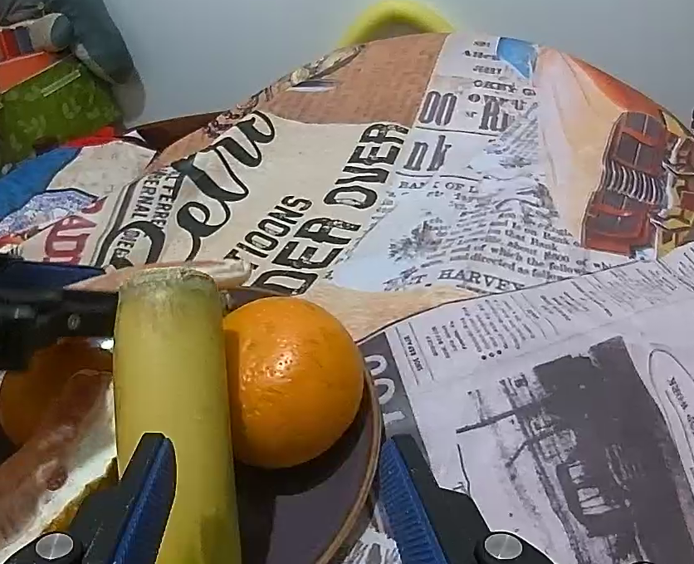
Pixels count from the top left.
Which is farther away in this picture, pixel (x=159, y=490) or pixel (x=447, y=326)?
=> pixel (x=447, y=326)
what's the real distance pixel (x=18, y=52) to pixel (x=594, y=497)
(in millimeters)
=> 1791 millimeters
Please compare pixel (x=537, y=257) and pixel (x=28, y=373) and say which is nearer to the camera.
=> pixel (x=28, y=373)
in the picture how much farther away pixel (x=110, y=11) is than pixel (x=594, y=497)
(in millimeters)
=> 1244 millimeters
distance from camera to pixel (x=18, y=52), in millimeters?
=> 1288 millimeters
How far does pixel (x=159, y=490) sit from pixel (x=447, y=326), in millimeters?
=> 175 millimeters
